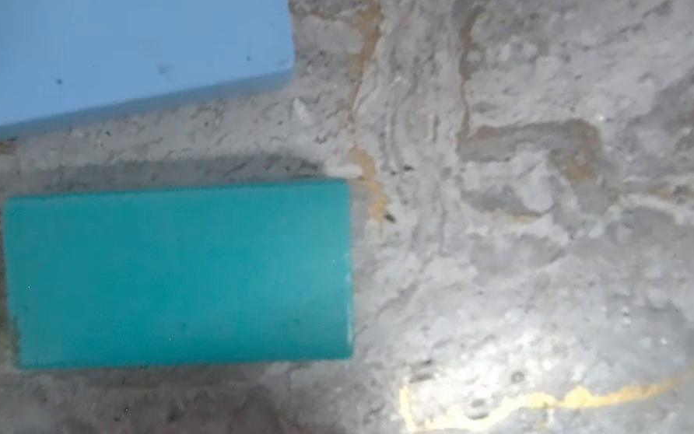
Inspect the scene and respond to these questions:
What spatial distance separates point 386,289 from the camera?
107mm

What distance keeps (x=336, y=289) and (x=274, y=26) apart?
0.138 feet

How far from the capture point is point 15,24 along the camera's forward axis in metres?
0.08

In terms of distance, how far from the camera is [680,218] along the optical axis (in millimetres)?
117

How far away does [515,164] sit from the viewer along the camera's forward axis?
11.1 centimetres

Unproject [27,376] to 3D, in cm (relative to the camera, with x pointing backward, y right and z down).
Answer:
(-9.3, -6.5, 3.1)

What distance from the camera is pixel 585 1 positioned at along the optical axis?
112mm

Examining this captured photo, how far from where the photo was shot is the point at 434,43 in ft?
0.35

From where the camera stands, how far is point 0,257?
9.1cm

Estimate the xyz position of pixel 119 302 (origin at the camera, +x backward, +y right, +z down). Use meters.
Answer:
(-0.083, -0.039, 0.014)

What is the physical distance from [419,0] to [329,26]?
17 millimetres

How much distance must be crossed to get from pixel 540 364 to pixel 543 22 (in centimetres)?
6.0

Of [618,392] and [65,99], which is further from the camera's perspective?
[618,392]

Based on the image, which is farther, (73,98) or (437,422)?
(437,422)

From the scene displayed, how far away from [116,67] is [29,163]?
0.03 metres

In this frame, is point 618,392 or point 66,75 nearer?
point 66,75

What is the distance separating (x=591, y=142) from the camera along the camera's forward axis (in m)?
0.11

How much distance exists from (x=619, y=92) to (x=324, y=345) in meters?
0.07

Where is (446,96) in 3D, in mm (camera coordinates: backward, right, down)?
(-107, 17, -21)

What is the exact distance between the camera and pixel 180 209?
8.4 cm

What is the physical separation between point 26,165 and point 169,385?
51mm
